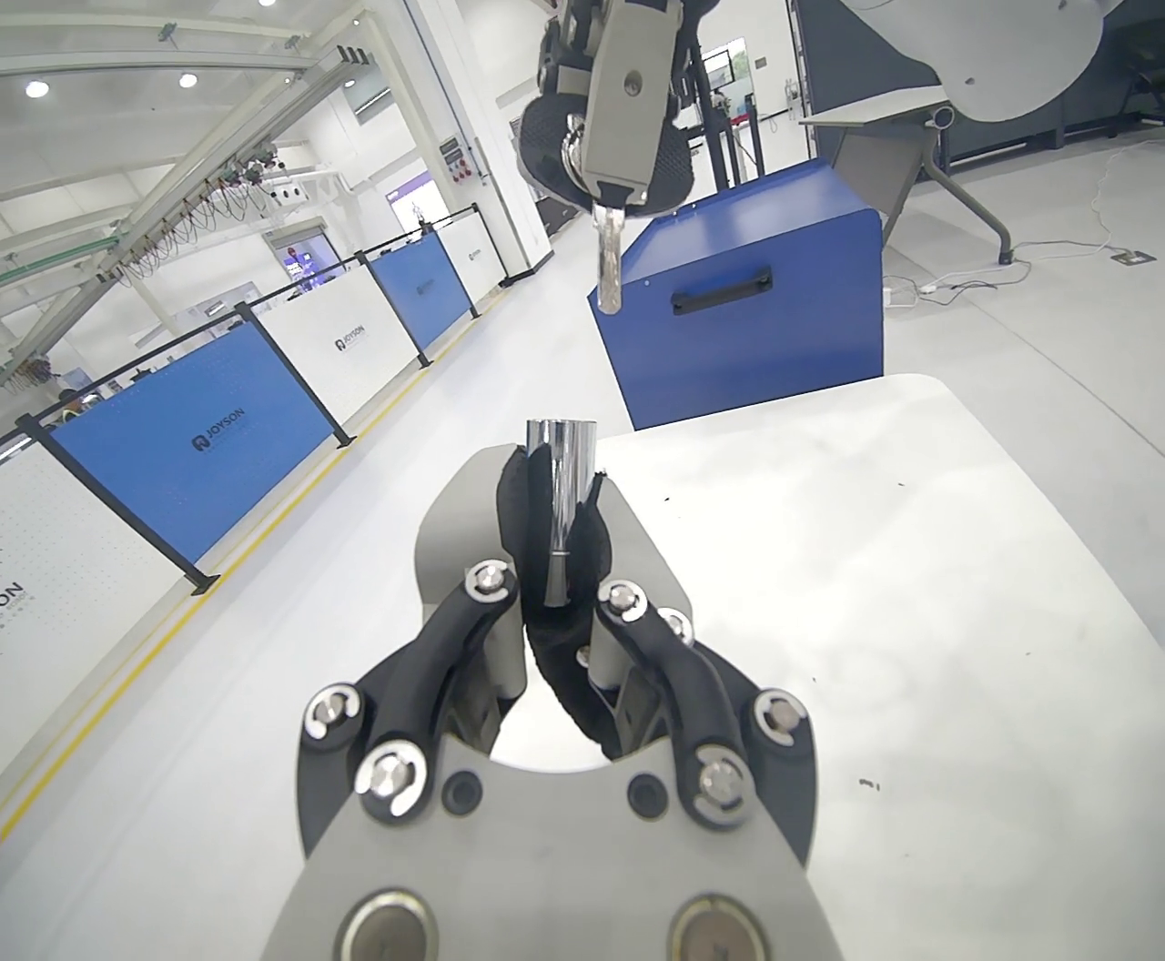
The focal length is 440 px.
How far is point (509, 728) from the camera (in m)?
0.36
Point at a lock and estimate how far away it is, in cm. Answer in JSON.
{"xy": [561, 473], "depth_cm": 11.7}
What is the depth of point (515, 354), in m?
3.35
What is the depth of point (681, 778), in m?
0.06
